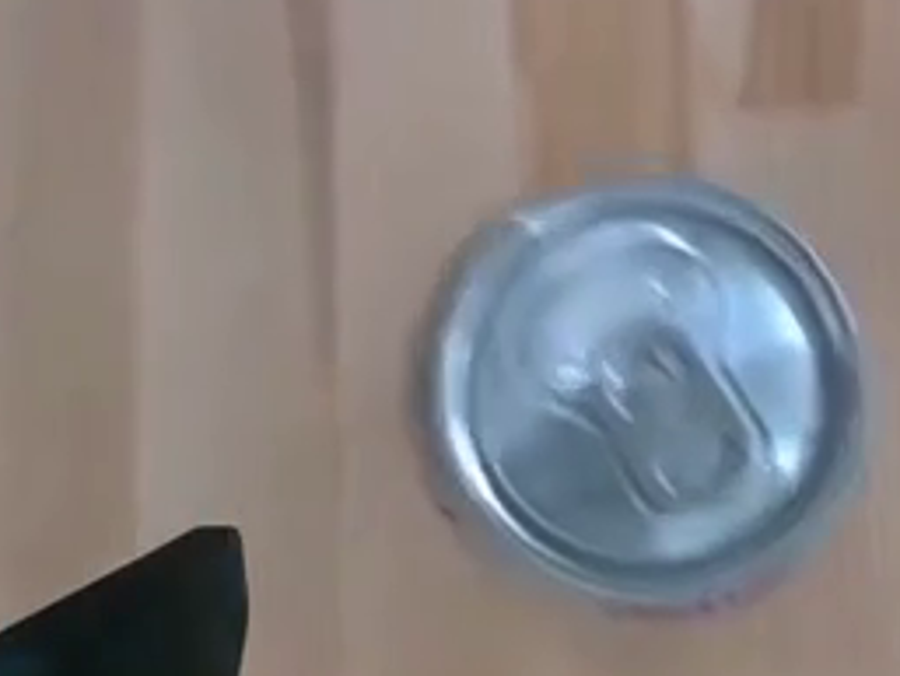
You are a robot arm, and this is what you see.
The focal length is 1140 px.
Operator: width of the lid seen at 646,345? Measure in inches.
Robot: 2.2 inches.
